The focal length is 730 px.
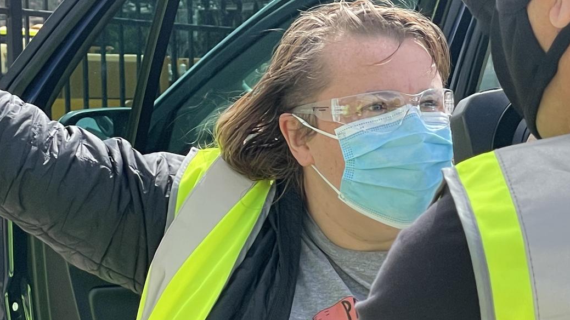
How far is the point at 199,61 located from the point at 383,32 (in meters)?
0.67

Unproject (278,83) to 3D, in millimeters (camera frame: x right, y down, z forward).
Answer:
(-15, -193, 1835)

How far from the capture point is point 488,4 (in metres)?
1.05

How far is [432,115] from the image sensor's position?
1745mm

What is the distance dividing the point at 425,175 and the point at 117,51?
39.3 inches

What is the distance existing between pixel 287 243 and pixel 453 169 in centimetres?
95

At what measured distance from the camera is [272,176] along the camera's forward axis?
1793mm

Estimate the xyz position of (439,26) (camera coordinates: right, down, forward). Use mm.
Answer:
(467, -403, 2180)

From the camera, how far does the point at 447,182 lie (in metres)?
0.72

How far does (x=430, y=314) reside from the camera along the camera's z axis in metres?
0.69

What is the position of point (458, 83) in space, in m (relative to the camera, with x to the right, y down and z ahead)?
(0.51, -0.22, 2.11)

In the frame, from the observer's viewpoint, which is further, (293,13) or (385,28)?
(293,13)

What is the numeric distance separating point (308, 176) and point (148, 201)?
1.28 ft

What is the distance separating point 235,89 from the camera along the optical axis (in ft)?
7.33

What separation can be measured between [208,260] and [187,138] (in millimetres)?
699

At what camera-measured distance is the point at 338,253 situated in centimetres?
167

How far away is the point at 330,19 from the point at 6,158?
841 millimetres

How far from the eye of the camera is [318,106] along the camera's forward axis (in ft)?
5.79

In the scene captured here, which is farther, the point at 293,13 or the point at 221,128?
the point at 293,13

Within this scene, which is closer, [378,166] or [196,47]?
[378,166]

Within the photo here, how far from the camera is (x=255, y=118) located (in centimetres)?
185
